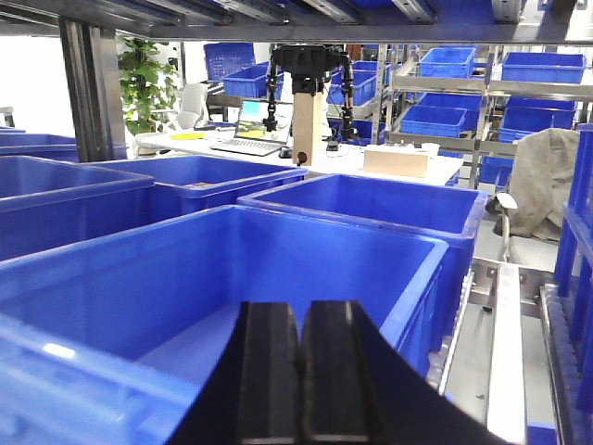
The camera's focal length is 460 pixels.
Input: Which of point 44,392 and the roller rail at 505,352 is at the front, depth-wise?
Output: point 44,392
Input: Distance of point 284,249 from the lens?
Output: approximately 62.9 cm
Input: Of point 345,374 and point 311,34, which has the smaller depth?
Output: point 345,374
Input: From the camera's point of view, is point 63,209 more than 100 cm away? Write 1 for yes and 0 for no.
Output: 0
Input: Say which is more distant from the camera: point 358,361 or point 368,208.
Output: point 368,208
Input: Estimate the real-world distance between point 345,374 and the roller rail at 505,352.
Output: approximately 66.6 cm
Input: So how far is point 368,208 from point 284,249?
Output: approximately 44.6 cm
